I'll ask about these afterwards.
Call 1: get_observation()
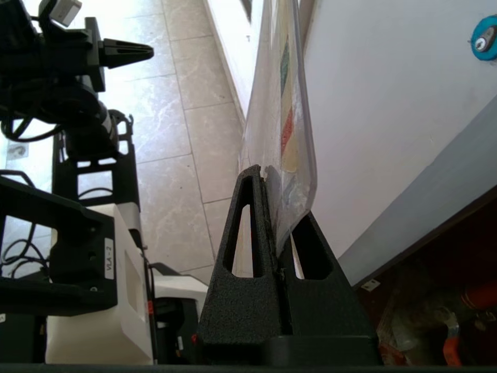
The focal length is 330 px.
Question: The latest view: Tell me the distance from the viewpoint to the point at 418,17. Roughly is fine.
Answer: About 52 cm.

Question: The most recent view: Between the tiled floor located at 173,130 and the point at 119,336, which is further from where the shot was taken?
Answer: The tiled floor located at 173,130.

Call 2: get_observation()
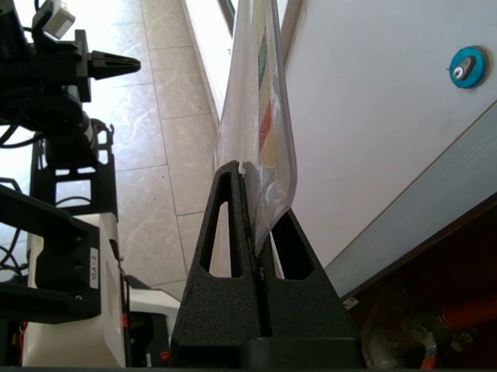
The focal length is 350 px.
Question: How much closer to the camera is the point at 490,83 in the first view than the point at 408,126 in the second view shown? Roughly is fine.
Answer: 16 cm.

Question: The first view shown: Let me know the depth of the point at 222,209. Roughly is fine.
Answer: About 161 cm.

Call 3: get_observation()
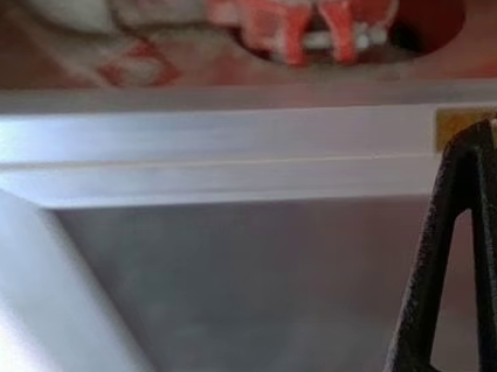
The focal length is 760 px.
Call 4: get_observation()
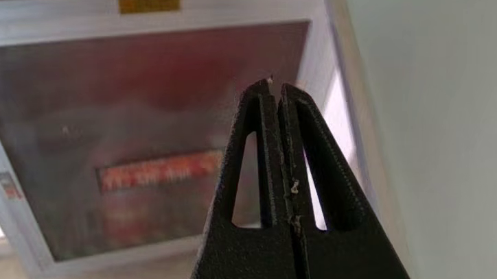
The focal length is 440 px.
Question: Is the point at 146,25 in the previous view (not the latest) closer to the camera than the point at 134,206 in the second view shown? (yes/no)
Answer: Yes.

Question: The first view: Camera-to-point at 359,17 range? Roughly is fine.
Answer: About 67 cm.

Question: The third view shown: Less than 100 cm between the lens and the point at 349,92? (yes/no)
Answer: Yes.

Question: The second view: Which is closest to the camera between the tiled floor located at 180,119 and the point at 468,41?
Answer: The point at 468,41.

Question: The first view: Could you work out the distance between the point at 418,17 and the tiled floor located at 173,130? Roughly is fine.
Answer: About 151 cm.

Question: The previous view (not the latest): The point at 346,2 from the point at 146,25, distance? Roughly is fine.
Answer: About 13 cm.

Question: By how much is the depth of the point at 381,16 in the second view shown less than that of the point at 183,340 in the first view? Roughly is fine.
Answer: 49 cm.

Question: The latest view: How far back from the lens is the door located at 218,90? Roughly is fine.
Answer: About 82 cm.

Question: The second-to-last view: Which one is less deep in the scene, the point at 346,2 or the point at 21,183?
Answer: The point at 346,2.

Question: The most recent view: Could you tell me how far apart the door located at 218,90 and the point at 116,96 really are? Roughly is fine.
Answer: About 18 cm.

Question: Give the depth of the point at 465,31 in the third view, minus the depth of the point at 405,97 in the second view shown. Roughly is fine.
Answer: -14 cm.

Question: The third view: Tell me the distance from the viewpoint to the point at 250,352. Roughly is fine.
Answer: About 61 cm.

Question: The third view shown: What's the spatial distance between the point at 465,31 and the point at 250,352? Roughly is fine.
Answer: About 31 cm.

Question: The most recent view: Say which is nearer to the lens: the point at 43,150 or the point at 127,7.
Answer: The point at 127,7.

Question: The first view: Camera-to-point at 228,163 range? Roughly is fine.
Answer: About 177 cm.

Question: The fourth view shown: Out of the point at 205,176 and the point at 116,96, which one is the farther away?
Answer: The point at 205,176.

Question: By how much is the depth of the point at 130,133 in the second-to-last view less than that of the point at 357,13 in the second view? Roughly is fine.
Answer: 22 cm.

